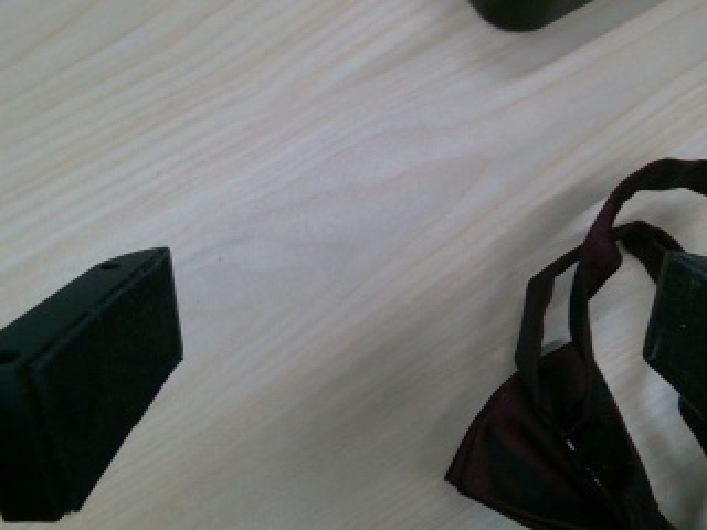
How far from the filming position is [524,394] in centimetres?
13.6

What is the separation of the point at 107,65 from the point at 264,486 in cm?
16.4

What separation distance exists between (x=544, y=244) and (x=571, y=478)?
0.073 m

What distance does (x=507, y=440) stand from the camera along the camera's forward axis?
0.136 metres

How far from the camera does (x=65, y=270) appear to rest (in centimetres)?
17.1

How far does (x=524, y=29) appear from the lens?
0.571 ft

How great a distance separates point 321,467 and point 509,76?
0.493ft

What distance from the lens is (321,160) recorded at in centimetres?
17.2

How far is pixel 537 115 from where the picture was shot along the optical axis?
16.8 centimetres

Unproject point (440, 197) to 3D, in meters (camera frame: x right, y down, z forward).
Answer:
(0.031, -0.023, 0.165)

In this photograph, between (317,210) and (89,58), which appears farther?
(89,58)

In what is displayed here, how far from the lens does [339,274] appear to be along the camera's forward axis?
6.40 inches

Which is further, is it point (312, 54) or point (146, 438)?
point (312, 54)

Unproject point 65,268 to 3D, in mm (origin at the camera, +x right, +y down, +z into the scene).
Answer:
(-100, 1, 171)

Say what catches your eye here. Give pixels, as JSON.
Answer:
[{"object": "bow tie", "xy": [546, 453]}]

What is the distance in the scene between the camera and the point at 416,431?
5.90 inches

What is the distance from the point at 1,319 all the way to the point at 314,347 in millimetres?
108
